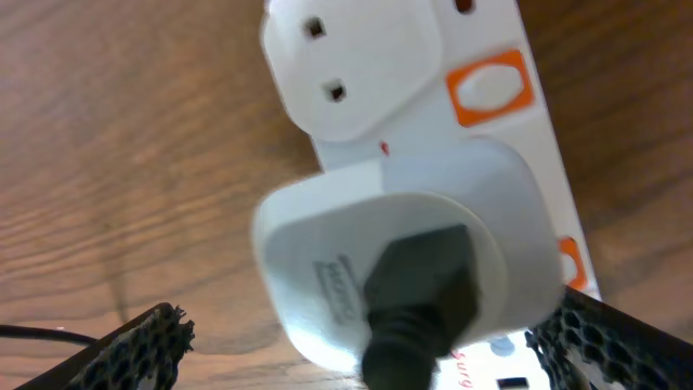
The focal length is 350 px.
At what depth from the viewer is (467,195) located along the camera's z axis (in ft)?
0.22

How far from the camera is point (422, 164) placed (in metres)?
0.07

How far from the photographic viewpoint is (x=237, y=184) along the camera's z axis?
0.490 ft

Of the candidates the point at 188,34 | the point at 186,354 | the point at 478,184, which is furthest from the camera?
the point at 186,354

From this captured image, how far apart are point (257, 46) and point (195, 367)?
0.519 ft

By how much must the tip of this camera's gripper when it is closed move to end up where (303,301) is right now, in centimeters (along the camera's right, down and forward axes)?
(-0.9, -0.9, -1.2)

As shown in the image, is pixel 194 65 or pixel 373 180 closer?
pixel 373 180

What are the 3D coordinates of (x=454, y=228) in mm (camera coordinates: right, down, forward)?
(21, 7, 66)

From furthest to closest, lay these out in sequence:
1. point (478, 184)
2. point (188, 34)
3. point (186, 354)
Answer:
point (186, 354), point (188, 34), point (478, 184)

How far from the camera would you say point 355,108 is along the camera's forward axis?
9.9 centimetres

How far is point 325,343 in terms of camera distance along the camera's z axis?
86 mm

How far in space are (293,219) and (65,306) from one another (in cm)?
20.0

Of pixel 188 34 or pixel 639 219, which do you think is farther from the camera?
pixel 188 34

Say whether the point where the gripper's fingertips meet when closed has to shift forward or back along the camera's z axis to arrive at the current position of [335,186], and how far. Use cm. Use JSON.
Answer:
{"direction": "back", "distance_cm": 1.7}

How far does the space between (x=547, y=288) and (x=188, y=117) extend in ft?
0.47

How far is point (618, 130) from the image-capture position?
106 mm

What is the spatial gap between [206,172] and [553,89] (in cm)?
13.5

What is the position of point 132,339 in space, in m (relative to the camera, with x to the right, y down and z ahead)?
(-0.046, 0.032, 0.075)

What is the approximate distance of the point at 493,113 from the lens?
0.09 meters

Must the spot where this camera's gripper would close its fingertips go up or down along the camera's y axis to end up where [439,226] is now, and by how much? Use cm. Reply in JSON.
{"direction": "up", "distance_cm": 2.8}

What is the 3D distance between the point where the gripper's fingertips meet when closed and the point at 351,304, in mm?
20

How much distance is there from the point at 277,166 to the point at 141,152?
7.0cm

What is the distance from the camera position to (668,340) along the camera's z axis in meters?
0.06

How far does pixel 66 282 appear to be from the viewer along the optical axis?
0.20 metres

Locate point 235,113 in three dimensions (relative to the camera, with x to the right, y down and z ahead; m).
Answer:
(-0.044, -0.033, 0.143)

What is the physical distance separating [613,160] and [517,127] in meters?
0.04

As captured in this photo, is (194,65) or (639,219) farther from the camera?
(194,65)
